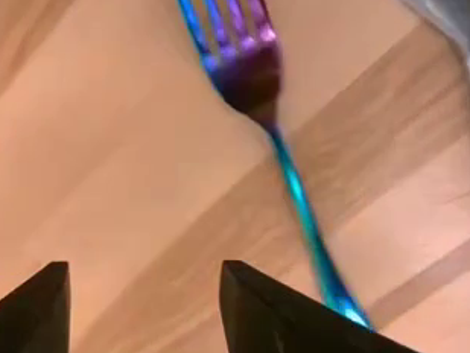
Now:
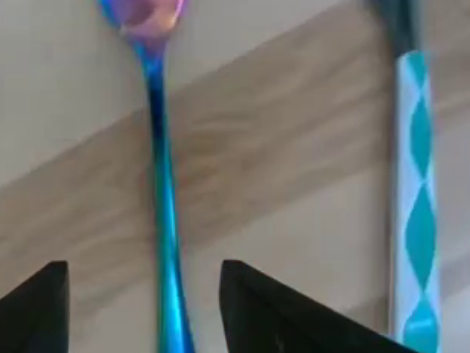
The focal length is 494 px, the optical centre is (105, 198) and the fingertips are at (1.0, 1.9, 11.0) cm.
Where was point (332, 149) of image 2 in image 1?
[428, 132]
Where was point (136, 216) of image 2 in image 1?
[283, 221]
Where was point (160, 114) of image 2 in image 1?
[283, 151]
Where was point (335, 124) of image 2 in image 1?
[426, 115]
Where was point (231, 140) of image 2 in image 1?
[345, 151]
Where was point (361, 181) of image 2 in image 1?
[458, 149]
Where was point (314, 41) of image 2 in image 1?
[395, 64]
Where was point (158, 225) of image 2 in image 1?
[299, 223]
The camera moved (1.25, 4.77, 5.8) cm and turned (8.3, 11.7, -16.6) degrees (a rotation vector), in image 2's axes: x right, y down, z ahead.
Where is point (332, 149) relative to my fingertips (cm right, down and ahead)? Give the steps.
Match in image 1: (428, 132)
Lens distortion: small
Without the rotation = (428, 132) rotated by (-8.3, -11.7, 16.6) degrees = (296, 278)
Shift in y = 278 - 149 = 129 px
Pixels from centre = 278 - 198 = 80 px
Depth = (focal length * move down - pixels from centre * move ahead) / shift = (494 * 4.77 - 80 * 5.8) / 129 = (2356.38 - 464) / 129 = 1892.38 / 129 = 14.7 cm
Right of the camera = (x - centre x) * depth / focal length = (332 - 105) * 14.7 / 494 = 6.8 cm
Down from the camera = (y - centre y) * depth / focal length = (149 - 198) * 14.7 / 494 = -1.5 cm
Offset = (right, down, depth) - fingertips = (6.8, -1.5, 14.7) - (1.0, 1.9, 11.0) = (5.8, -3.4, 3.7) cm
Between the fingers? no
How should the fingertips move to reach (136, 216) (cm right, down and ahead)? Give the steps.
Match in image 1: (283, 221)
Lens distortion: small
Without the rotation = (283, 221) rotated by (-8.3, -11.7, 16.6) degrees = (156, 325)
Shift in y = 325 - 216 = 109 px
Pixels from centre = 325 - 198 = 127 px
Depth = (focal length * move down - pixels from centre * move ahead) / shift = (494 * 4.77 - 127 * 5.8) / 109 = (2356.38 - 736.6) / 109 = 1619.78 / 109 = 14.9 cm
Right of the camera = (x - centre x) * depth / focal length = (136 - 105) * 14.9 / 494 = 0.9 cm
Down from the camera = (y - centre y) * depth / focal length = (216 - 198) * 14.9 / 494 = 0.5 cm
Offset = (right, down, depth) - fingertips = (0.9, 0.5, 14.9) - (1.0, 1.9, 11.0) = (-0.1, -1.4, 3.9) cm
Between the fingers? no
